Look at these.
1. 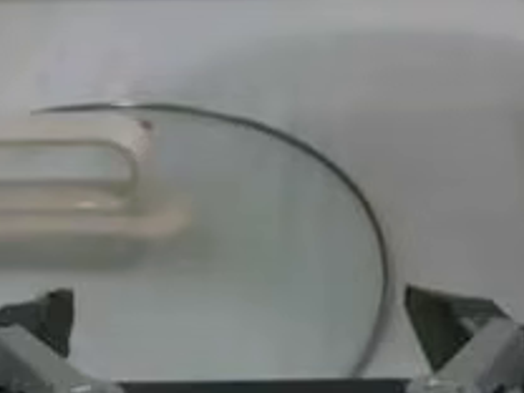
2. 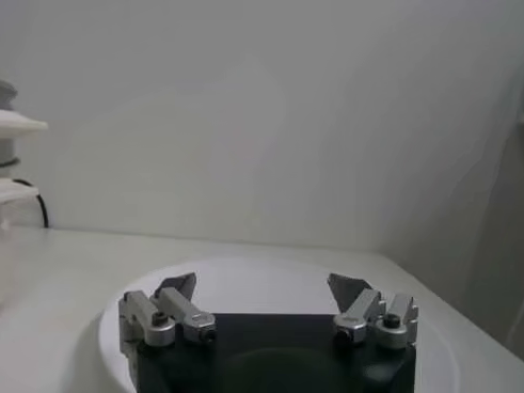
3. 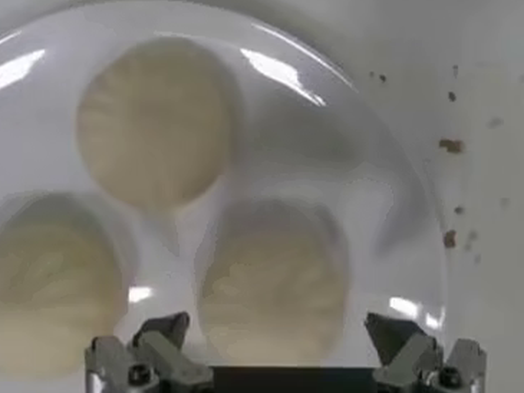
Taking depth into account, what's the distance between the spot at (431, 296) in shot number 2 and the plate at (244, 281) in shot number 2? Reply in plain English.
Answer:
The distance from the spot at (431, 296) in shot number 2 to the plate at (244, 281) in shot number 2 is 11.1 inches.
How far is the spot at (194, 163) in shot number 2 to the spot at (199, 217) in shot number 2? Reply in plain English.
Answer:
The Euclidean distance from the spot at (194, 163) in shot number 2 to the spot at (199, 217) in shot number 2 measures 3.9 inches.
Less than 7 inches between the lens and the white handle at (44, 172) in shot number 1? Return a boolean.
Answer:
False
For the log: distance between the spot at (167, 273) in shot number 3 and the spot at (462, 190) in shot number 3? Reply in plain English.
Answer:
As the crow flies, the spot at (167, 273) in shot number 3 to the spot at (462, 190) in shot number 3 is 7.1 inches.
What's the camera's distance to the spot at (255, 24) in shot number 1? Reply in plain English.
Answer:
Relative to the camera, the spot at (255, 24) in shot number 1 sits at a depth of 24.1 inches.
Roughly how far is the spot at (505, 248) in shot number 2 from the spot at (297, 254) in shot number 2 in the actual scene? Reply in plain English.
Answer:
The vector from the spot at (505, 248) in shot number 2 to the spot at (297, 254) in shot number 2 has a length of 16.9 inches.
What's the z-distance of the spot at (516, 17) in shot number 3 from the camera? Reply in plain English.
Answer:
Measured from the camera, the spot at (516, 17) in shot number 3 is 11.5 inches away.
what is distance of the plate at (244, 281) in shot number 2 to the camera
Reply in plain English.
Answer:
The plate at (244, 281) in shot number 2 appears at a camera distance of 17.6 inches.
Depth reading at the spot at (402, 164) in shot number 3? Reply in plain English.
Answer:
The camera is separated from the spot at (402, 164) in shot number 3 by 10.2 inches.
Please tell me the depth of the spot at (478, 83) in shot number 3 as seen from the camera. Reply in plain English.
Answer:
Measured from the camera, the spot at (478, 83) in shot number 3 is 11.4 inches away.
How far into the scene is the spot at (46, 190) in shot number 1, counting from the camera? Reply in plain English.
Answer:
The spot at (46, 190) in shot number 1 sits 14.0 inches from the camera.
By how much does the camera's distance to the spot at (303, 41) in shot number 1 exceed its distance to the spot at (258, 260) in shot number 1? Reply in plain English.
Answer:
Behind the spot at (258, 260) in shot number 1, at a greater camera distance, sits the spot at (303, 41) in shot number 1, by 8.3 inches.
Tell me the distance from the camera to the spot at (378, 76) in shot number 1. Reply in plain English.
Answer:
The camera is separated from the spot at (378, 76) in shot number 1 by 20.8 inches.
